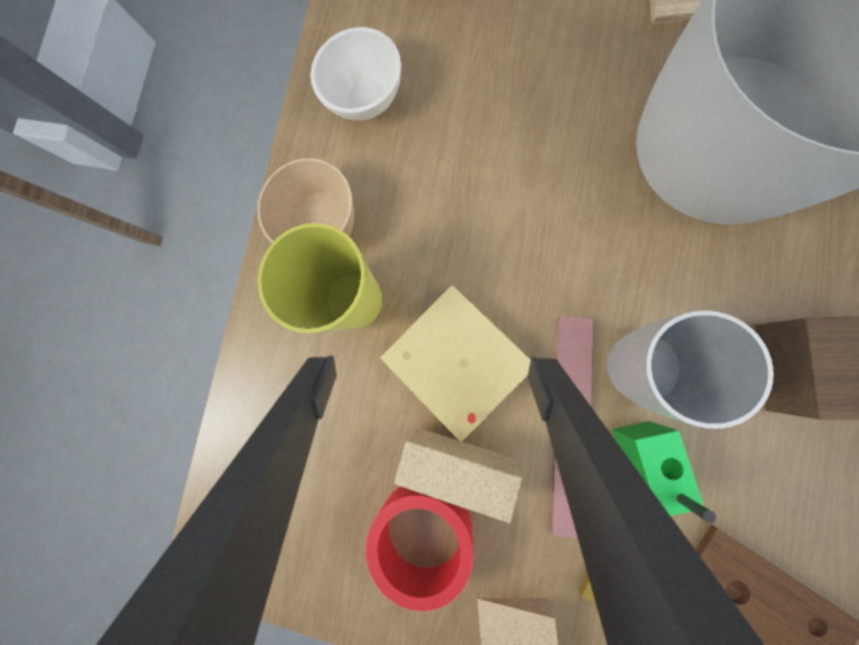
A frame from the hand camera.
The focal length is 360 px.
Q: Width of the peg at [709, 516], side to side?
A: approx. 0.009 metres
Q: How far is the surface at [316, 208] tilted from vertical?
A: approx. 90°
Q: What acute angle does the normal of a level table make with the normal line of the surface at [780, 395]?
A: approx. 90°
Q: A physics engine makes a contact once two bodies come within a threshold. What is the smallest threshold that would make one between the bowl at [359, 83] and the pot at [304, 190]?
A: approx. 0.058 metres
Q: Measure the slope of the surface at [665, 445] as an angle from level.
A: approx. 0°
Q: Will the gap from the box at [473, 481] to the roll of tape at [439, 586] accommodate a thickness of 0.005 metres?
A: yes
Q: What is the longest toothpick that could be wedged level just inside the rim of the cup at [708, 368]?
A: approx. 0.080 metres
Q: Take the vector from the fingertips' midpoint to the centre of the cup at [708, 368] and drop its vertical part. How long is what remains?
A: approx. 0.187 metres
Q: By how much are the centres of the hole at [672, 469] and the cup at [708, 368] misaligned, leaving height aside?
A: approx. 0.085 metres
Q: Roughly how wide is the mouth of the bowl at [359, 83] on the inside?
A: approx. 0.091 metres
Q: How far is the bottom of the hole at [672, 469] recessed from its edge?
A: approx. 0.016 metres
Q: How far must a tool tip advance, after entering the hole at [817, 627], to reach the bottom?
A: approx. 0.006 metres
